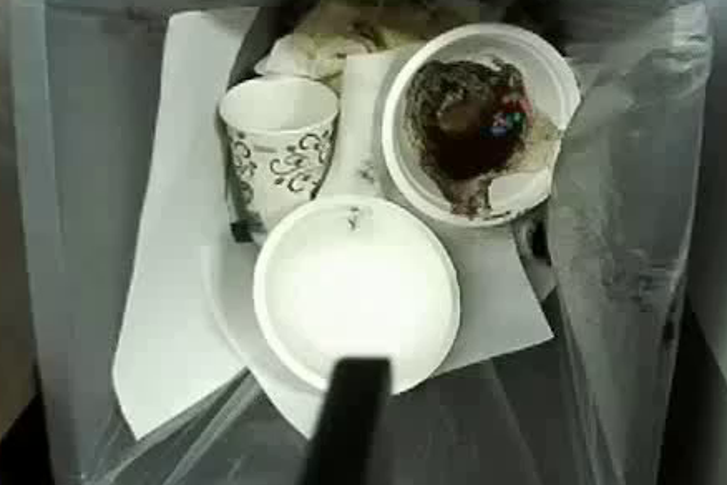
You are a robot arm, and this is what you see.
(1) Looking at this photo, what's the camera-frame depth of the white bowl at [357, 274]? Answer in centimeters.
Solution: 93.0cm.
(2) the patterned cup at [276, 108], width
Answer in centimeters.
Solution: 7.8cm.
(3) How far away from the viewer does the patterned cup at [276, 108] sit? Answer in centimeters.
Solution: 90.7cm.
